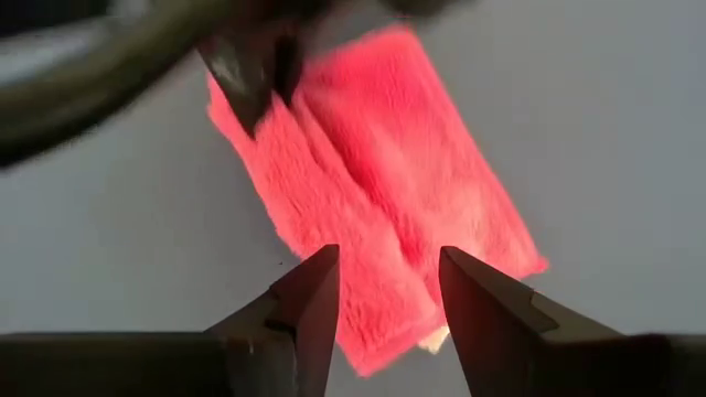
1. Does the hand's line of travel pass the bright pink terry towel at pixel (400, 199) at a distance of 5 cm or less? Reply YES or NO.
YES
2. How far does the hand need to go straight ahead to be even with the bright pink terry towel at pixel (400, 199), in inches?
4 in
